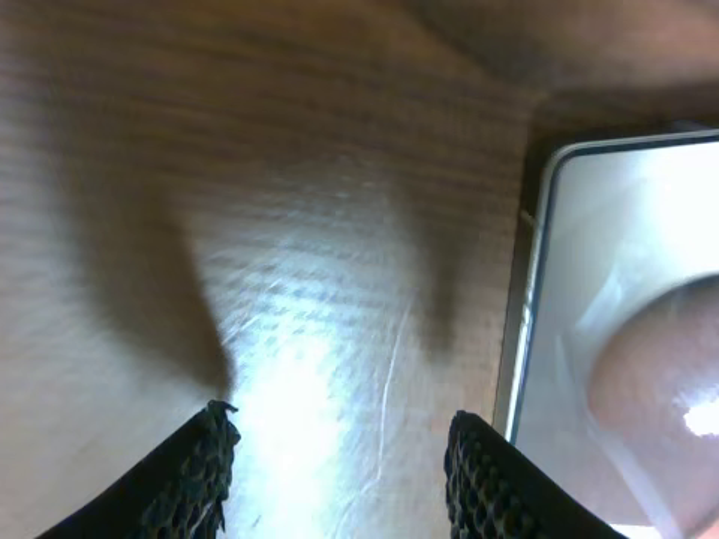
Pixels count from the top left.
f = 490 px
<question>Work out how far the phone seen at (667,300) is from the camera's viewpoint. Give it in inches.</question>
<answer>That's 4.3 inches.</answer>
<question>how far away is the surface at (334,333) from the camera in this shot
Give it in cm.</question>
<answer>It's 9.7 centimeters away.</answer>
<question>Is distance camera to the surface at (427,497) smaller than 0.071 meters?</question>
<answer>No</answer>
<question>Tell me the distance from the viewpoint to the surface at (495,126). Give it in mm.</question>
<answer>Approximately 83 millimeters.</answer>
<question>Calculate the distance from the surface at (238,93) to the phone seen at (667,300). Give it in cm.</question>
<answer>My estimate is 9.8 centimeters.</answer>
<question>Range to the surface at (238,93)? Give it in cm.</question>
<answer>Estimated at 7.3 centimeters.</answer>
